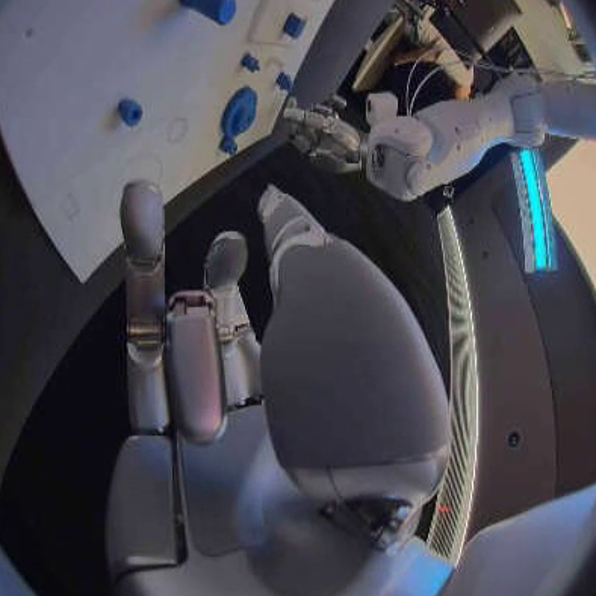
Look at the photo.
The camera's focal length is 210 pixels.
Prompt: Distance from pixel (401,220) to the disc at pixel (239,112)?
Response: 1.8m.

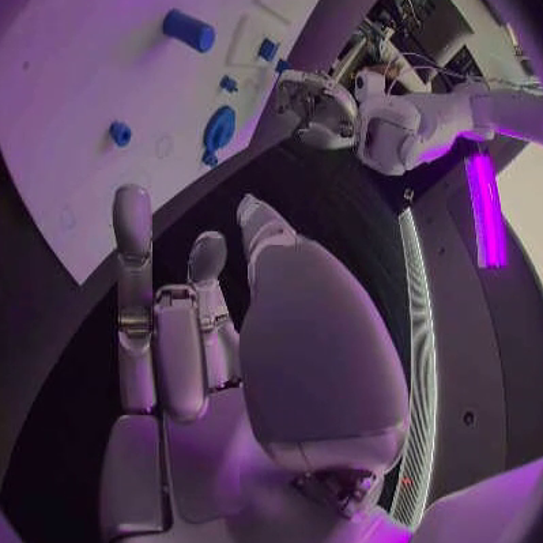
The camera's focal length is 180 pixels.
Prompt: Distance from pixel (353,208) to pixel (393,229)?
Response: 0.9m.

